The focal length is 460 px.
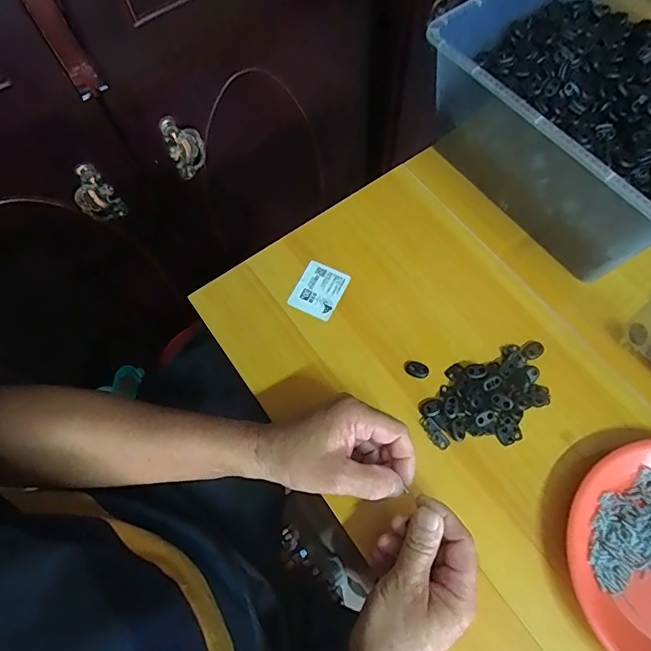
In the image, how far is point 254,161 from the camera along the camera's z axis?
644mm

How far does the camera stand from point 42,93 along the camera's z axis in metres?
0.394

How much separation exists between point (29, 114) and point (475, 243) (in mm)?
454

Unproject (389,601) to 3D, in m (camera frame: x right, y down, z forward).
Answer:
(0.045, 0.191, 0.318)

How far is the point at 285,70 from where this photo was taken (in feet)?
1.828

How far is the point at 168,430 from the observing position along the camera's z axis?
36.1 cm

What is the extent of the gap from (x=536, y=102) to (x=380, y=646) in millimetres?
521

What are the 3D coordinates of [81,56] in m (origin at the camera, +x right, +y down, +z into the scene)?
(-0.216, -0.238, 0.407)

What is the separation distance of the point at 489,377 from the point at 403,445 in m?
0.129

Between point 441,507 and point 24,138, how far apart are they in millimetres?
478

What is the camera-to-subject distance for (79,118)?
439 millimetres

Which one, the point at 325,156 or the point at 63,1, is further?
the point at 325,156

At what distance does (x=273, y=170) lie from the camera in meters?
0.681

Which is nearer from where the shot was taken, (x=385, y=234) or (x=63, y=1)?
(x=63, y=1)

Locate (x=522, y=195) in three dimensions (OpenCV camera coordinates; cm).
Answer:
(20.9, -13.8, 48.8)

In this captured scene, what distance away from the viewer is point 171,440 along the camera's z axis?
355mm

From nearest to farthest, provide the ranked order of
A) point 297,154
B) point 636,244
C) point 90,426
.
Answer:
point 90,426, point 636,244, point 297,154

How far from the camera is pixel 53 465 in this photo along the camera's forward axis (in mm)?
347

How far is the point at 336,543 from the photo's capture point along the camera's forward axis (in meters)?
0.867

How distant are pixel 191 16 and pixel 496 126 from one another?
1.042 feet

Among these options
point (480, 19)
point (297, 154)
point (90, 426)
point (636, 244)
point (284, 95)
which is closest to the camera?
point (90, 426)

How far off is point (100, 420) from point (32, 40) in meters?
0.310
